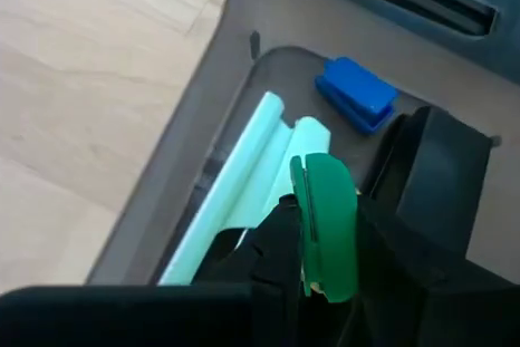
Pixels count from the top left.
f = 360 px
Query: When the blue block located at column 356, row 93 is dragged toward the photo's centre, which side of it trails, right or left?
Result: right
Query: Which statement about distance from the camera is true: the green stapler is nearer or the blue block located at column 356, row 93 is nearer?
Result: the green stapler is nearer
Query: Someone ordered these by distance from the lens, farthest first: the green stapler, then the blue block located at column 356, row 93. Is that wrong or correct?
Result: wrong
